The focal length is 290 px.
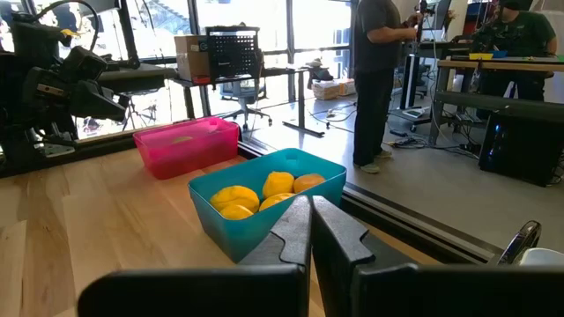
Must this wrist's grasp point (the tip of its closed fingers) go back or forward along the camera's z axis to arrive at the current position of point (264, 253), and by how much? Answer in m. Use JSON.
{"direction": "back", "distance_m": 0.047}

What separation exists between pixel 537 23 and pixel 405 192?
1.88m

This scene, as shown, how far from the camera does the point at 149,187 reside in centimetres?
50.0

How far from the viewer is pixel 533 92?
2570mm

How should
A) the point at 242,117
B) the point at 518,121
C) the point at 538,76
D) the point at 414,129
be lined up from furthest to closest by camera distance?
the point at 242,117 → the point at 414,129 → the point at 538,76 → the point at 518,121

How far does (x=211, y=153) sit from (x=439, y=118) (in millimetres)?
3145

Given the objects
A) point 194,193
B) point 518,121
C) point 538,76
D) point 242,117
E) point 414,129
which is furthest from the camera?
point 242,117

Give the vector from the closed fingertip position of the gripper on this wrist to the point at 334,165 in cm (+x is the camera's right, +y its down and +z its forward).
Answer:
(5.6, -0.9, 29.3)

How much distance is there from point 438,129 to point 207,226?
10.647 feet

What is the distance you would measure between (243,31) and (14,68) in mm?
2231

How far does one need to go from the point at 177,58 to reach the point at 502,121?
289.4cm

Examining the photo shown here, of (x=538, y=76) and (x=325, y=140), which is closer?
(x=538, y=76)

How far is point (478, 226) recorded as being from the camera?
175.7cm

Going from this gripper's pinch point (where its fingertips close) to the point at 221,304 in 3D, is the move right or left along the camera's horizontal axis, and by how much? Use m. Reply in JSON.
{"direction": "left", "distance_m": 0.019}

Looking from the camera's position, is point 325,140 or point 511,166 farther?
point 325,140

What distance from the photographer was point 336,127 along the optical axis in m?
3.81

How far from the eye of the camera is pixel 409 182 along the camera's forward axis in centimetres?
232.0

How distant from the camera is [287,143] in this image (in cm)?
335.9

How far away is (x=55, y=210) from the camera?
439 mm

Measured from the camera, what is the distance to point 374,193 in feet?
7.17

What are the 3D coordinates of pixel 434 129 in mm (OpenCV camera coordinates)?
(1584, -327, 3066)

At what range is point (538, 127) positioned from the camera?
2.18 metres

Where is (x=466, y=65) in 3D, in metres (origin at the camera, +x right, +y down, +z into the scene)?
(1.599, -0.836, 2.522)

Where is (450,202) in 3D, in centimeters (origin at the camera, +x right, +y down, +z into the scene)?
(116.4, 31.2, 201.9)

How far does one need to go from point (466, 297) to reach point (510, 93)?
350.5cm

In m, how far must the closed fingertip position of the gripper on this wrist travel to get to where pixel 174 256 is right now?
0.29

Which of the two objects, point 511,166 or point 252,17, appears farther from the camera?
point 252,17
